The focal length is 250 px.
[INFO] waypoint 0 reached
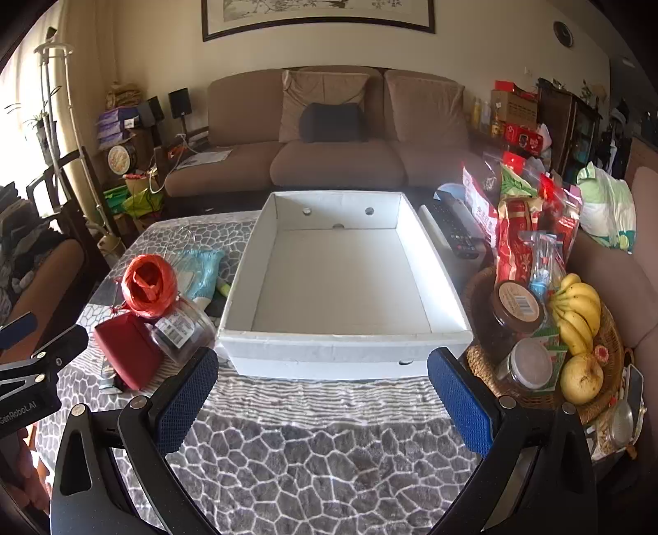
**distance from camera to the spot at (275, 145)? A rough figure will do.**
About 54 inches.

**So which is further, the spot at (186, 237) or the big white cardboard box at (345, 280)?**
The spot at (186, 237).

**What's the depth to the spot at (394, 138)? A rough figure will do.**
About 56 inches.

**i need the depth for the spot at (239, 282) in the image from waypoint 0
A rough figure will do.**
About 14 inches.

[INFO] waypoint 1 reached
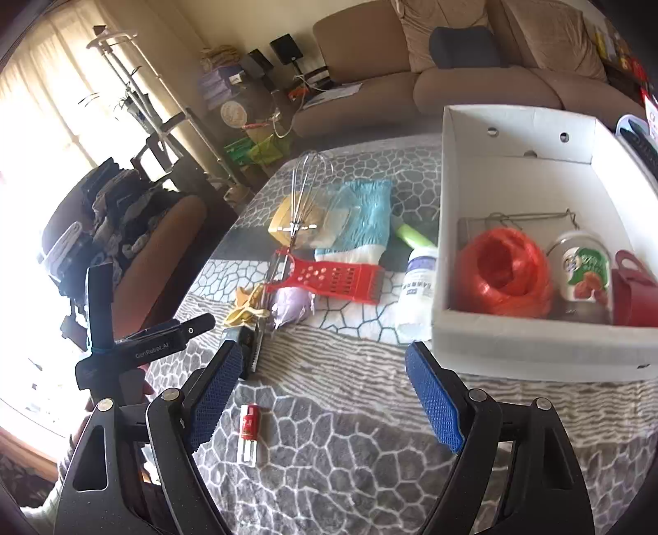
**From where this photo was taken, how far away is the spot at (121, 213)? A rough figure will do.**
About 32 inches.

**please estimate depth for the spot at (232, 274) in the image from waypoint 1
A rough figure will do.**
About 19 inches.

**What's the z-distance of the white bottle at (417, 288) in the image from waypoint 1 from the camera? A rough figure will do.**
About 9 inches.

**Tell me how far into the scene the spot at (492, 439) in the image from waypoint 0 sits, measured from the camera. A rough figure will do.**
About 2 inches.

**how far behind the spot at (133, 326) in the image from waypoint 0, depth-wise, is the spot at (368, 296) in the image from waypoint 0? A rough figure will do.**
About 5 inches.

